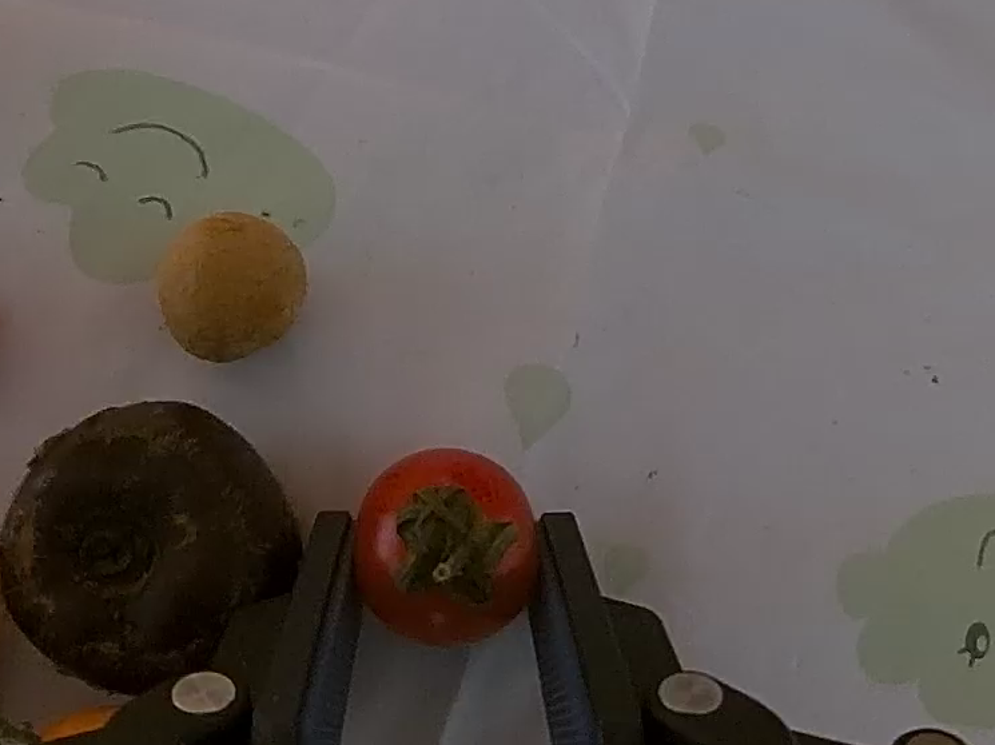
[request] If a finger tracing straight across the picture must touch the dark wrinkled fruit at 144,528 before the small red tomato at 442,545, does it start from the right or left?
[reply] left
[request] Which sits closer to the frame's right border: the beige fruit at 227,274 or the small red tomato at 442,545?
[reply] the small red tomato
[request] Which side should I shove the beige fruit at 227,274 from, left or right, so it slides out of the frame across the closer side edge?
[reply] right
